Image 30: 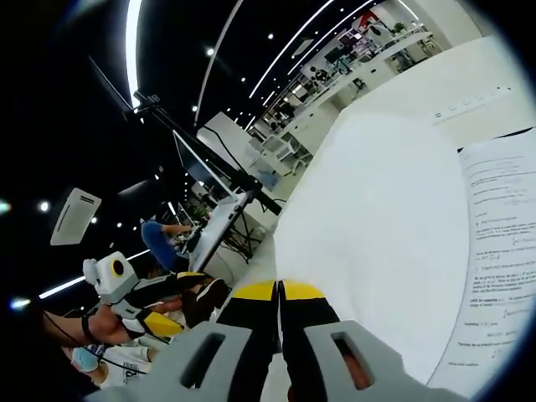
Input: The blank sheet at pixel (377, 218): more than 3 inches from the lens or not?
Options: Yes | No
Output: Yes
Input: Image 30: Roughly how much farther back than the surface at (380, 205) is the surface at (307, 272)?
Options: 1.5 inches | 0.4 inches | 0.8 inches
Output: 1.5 inches
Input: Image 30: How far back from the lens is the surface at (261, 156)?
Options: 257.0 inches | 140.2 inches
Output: 140.2 inches
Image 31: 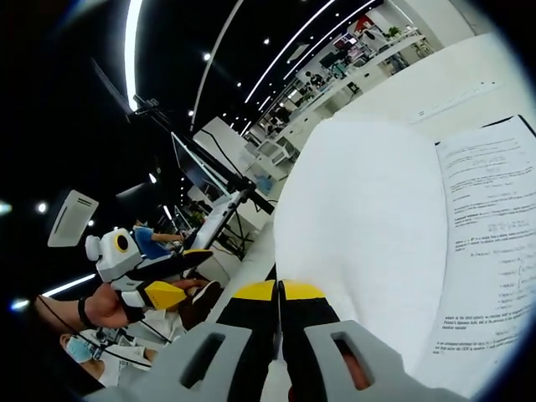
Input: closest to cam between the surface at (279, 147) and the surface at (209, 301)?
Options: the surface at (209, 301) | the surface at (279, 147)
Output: the surface at (209, 301)
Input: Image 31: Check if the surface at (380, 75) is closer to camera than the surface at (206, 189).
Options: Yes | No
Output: No
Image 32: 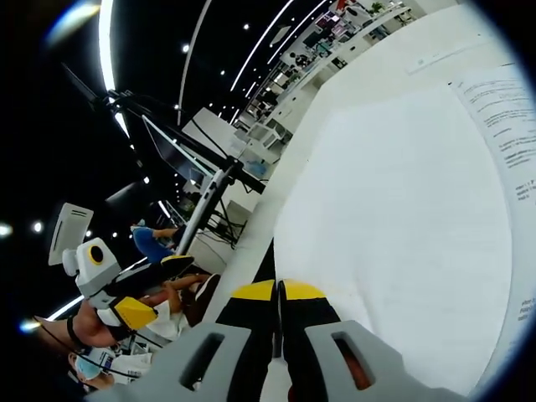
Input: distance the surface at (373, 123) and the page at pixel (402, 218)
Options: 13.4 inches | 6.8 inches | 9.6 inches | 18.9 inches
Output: 6.8 inches
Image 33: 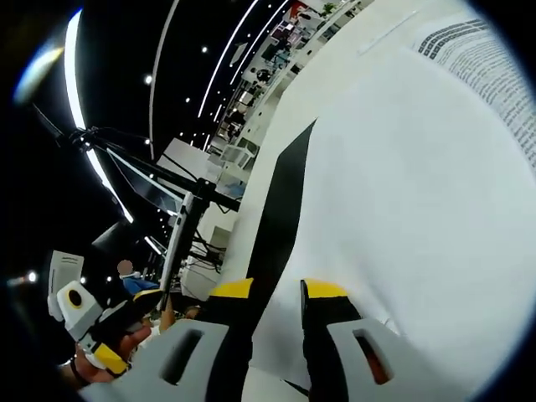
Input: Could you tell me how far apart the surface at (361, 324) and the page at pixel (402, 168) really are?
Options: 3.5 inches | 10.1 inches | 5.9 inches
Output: 3.5 inches
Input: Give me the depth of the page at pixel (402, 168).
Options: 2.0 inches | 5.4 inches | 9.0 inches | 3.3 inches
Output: 3.3 inches
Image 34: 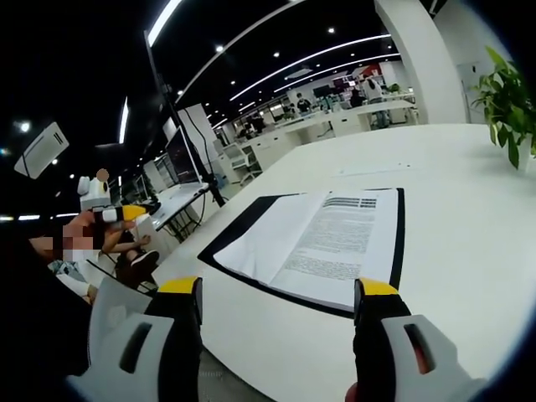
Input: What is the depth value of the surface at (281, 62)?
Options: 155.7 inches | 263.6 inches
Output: 155.7 inches
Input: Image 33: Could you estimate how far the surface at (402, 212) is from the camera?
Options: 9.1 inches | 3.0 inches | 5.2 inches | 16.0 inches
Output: 3.0 inches
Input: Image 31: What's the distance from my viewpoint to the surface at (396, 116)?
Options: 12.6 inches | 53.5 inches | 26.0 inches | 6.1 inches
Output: 12.6 inches
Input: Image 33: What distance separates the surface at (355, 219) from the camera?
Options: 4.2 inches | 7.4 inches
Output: 4.2 inches
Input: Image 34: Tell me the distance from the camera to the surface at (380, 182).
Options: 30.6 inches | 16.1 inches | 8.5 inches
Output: 16.1 inches
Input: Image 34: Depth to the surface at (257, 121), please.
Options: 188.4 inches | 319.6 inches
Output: 188.4 inches
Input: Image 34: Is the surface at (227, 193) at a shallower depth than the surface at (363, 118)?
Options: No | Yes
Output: No
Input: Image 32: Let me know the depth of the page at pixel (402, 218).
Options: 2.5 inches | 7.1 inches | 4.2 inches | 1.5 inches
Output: 4.2 inches
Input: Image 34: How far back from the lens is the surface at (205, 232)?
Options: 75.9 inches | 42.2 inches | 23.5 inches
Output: 23.5 inches
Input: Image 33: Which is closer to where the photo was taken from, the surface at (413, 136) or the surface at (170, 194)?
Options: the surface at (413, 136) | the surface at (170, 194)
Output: the surface at (413, 136)
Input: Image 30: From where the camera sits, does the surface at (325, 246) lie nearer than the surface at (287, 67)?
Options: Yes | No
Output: Yes
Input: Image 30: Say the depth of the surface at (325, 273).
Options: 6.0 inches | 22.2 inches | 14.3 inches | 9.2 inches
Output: 9.2 inches
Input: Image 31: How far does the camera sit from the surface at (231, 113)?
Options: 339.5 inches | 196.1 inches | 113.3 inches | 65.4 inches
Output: 196.1 inches
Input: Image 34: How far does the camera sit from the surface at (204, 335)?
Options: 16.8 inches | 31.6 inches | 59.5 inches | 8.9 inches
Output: 8.9 inches
